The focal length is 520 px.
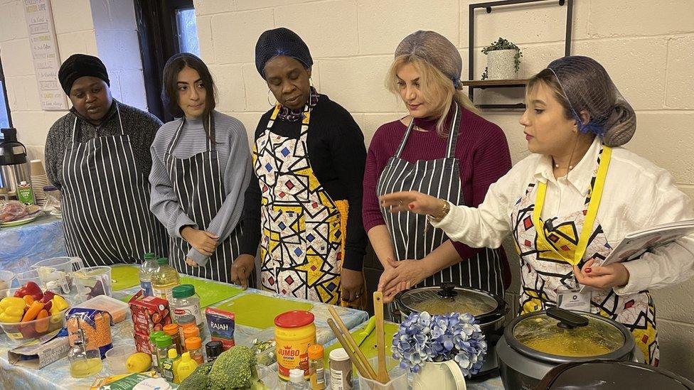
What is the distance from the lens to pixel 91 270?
1924 millimetres

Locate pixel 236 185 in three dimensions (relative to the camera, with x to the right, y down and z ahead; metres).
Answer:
(-0.46, -0.04, 2.17)

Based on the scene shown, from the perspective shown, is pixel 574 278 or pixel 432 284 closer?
pixel 574 278

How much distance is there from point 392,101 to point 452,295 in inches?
47.8

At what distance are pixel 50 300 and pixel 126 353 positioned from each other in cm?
41

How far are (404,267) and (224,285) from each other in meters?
0.71

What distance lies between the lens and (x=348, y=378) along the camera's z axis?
1.12 meters

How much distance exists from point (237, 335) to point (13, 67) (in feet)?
11.3

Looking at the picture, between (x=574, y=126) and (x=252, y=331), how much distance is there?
1.03 metres

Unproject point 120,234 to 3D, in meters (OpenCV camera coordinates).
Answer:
(-1.08, 0.19, 2.48)

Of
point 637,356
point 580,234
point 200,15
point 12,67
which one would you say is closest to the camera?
point 637,356

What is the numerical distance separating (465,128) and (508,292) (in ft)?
2.74

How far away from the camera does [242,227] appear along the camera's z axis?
2.21 meters

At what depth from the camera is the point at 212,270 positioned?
221cm

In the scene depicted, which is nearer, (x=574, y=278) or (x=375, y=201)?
(x=574, y=278)

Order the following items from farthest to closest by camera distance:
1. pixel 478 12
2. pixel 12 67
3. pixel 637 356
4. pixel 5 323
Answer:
pixel 12 67 > pixel 478 12 > pixel 5 323 > pixel 637 356

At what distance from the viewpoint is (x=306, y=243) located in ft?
6.60

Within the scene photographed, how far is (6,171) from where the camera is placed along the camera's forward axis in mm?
3482

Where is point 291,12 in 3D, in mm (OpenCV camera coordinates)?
(-266, -870, 2490)

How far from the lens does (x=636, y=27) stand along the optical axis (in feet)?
5.60

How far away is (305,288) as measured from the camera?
2020mm

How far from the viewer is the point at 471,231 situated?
146 centimetres
